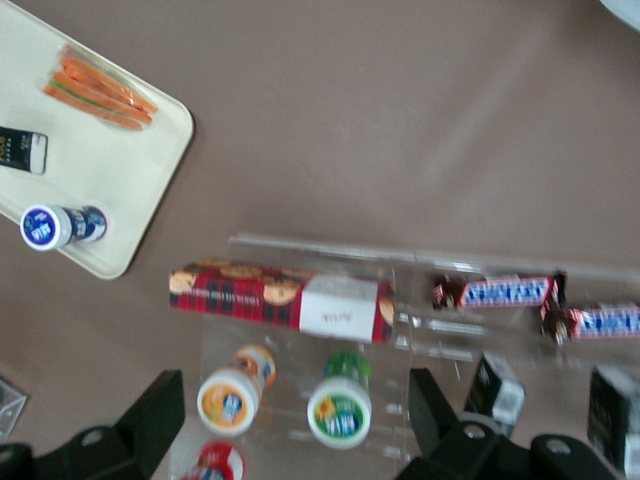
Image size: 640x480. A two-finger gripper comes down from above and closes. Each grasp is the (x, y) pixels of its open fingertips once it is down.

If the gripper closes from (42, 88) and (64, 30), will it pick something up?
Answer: No

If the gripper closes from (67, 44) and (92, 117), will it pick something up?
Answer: Yes

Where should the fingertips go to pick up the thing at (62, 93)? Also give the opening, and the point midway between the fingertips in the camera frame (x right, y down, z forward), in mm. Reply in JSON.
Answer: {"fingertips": [[55, 106], [80, 49]], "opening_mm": 74, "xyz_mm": [-304, -192, 452]}

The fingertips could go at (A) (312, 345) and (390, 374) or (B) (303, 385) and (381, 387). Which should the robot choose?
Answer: B

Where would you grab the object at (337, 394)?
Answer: [[303, 389], [382, 410]]

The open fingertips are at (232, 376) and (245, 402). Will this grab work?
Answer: No

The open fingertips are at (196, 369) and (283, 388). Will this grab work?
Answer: Yes

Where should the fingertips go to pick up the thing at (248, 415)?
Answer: [[207, 364], [268, 415]]

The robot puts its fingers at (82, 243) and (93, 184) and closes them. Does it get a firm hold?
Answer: No

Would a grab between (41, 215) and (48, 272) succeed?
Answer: No

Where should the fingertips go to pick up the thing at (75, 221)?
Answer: [[57, 196], [63, 254]]

